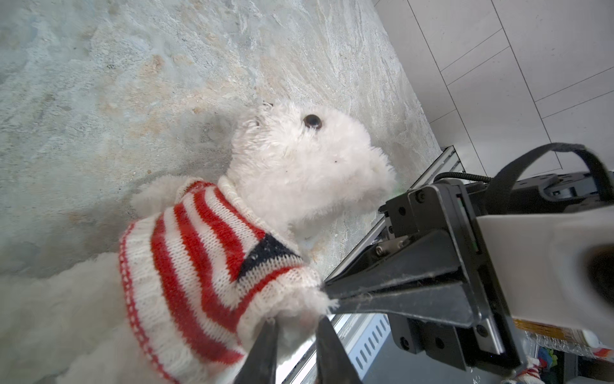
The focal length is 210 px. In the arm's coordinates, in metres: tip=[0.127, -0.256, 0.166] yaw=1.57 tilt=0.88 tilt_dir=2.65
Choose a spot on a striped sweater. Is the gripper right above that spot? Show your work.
Striped sweater: pixel (209, 268)
Going straight down, the gripper lands at: (294, 329)
Error right in the picture ≈ -0.033 m
Error up in the picture ≈ 0.024 m
Picture right, in the arm's axes = (cos(yaw), sin(yaw)) = (cos(1.57), sin(1.57)) = (0.001, 1.000)
Picture up, in the arm's axes = (-sin(yaw), cos(yaw)) = (-1.000, 0.001)
Move = error right × picture right + error up × picture up = -0.033 × (0.001, 1.000) + 0.024 × (-1.000, 0.001) = (-0.024, -0.033) m
Goal = tip + move = (0.127, -0.256) + (-0.024, -0.033) = (0.103, -0.289) m
Distance to move = √((-0.024)² + (-0.033)²) = 0.041 m
Lined up (within 0.02 m)? 0.041 ≥ 0.02, so no
